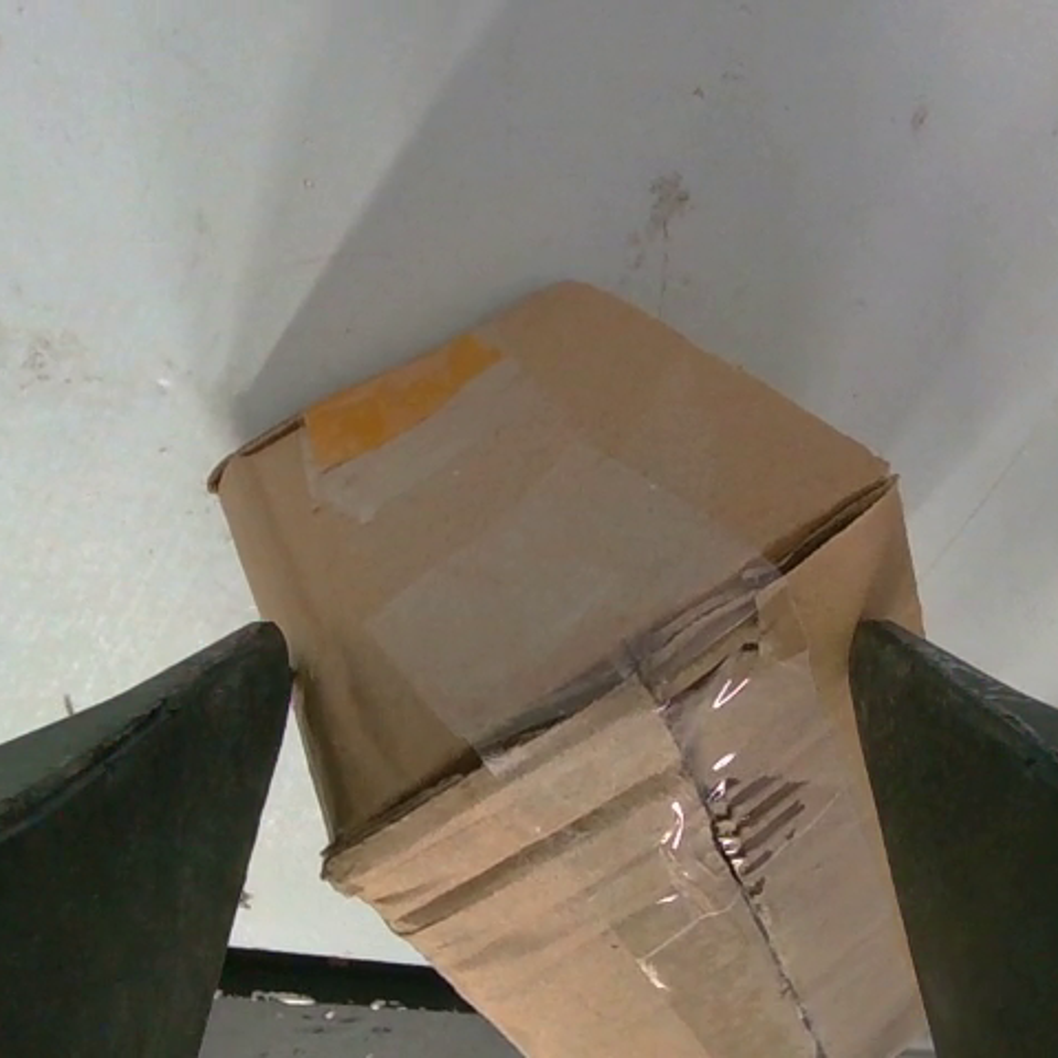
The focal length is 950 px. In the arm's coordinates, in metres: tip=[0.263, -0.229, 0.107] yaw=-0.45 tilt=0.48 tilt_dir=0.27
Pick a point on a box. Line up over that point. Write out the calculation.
Box: at (571, 545)
Where the gripper would land: (566, 644)
Gap right in the image ≈ 0.002 m
Gap up in the image ≈ 0.017 m
Image right, in the arm's axes = (cos(yaw), sin(yaw)) = (cos(-0.45), sin(-0.45)) = (0.900, -0.435)
Image up, in the arm's axes = (-sin(yaw), cos(yaw)) = (0.435, 0.900)
Move = gap right × image right + gap up × image up = 0.002 × (0.900, -0.435) + 0.017 × (0.435, 0.900) = (0.009, 0.014) m
Goal = tip + move = (0.263, -0.229) + (0.009, 0.014) = (0.272, -0.215) m
Distance to move = √(0.009² + 0.014²) = 0.017 m
Lined up before the move (within 0.02 m)? 0.017 < 0.02, so yes
